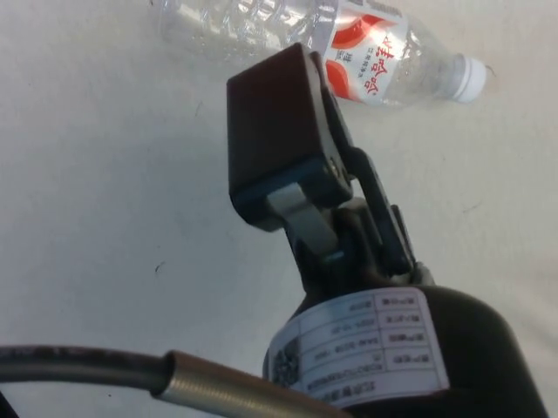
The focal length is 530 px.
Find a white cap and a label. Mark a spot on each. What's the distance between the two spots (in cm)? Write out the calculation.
White cap: at (473, 80), depth ≈ 37.4 cm
Label: at (363, 54), depth ≈ 34.5 cm
Difference in the image plane ≈ 8.2 cm
Depth difference = 37.4 - 34.5 = 2.9 cm
Total distance = sqrt(difference in the image plane^2 + depth difference^2) = sqrt(8.2^2 + 2.9^2) = 8.7 cm
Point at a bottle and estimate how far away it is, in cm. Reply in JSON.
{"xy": [384, 60], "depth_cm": 34.7}
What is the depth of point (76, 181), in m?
0.459
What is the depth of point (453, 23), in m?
0.392
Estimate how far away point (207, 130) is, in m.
0.435
